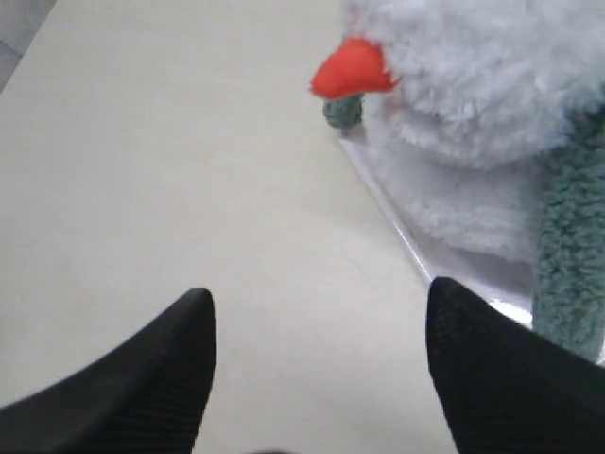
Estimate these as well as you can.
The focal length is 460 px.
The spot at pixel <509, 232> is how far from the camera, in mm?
202 mm.

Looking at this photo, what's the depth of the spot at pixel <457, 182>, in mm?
204 mm.

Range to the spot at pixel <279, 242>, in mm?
344 mm.

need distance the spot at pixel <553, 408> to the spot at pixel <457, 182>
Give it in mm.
151 mm.

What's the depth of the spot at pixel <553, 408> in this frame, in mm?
62 mm.

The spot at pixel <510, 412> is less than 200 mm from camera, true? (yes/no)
Yes.

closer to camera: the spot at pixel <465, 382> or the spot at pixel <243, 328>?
The spot at pixel <465, 382>.

